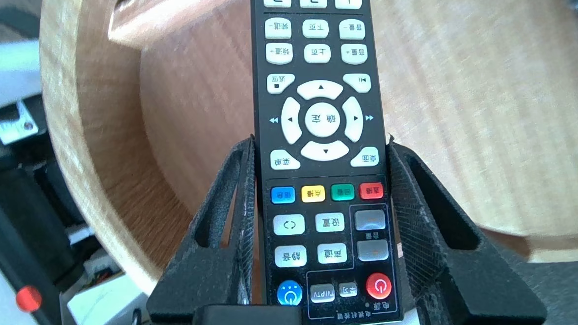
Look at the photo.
Euclidean distance the surface at (89,208) to the surface at (92,109):
6.8 centimeters
the surface at (3,225) depth from viewpoint:
28.0 centimeters
lens-to-surface at (101,226) distance:
21.2 centimeters
range to the surface at (89,208):
21.0 centimeters
the surface at (0,165) camera distance:
31.6 centimeters
dist the surface at (159,111) to the surface at (0,165):
17.4 centimeters
the surface at (159,111) depth (from camera):
29.8 centimeters
